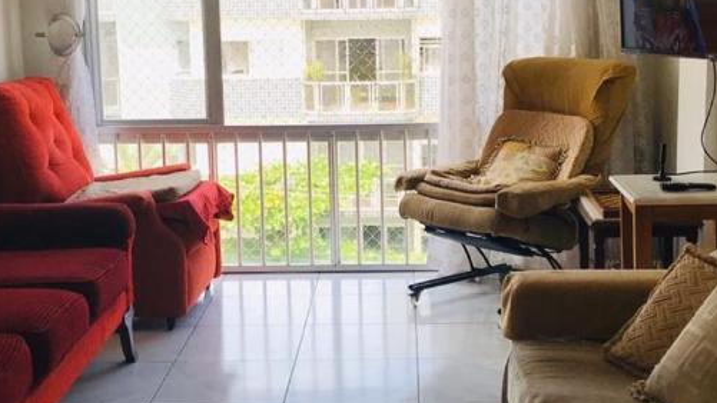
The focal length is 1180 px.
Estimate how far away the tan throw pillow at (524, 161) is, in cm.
499.2
